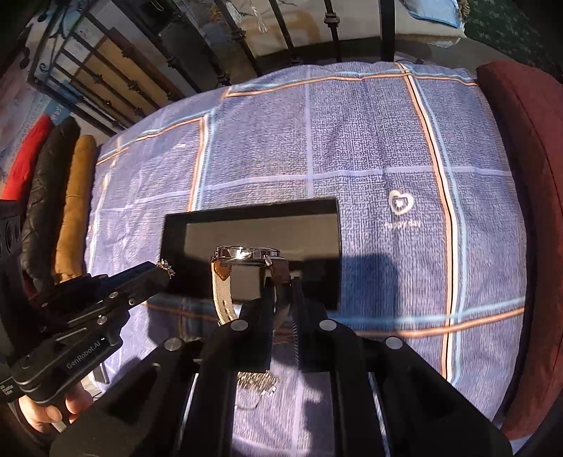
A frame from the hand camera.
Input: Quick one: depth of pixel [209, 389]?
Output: 4.7 cm
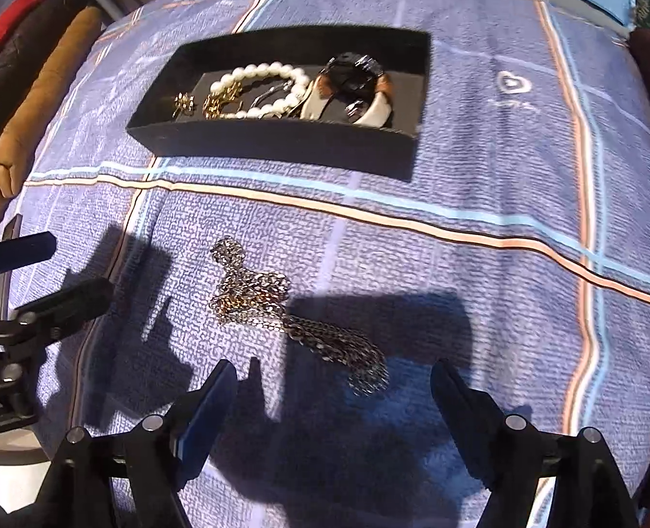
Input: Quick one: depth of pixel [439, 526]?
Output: 10.0 cm
